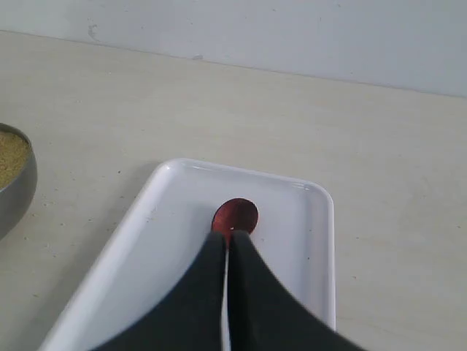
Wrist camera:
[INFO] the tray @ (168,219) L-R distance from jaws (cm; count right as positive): -6.3
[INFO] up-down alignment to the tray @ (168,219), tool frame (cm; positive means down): 11.4
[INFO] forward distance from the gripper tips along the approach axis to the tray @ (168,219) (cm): 22.6
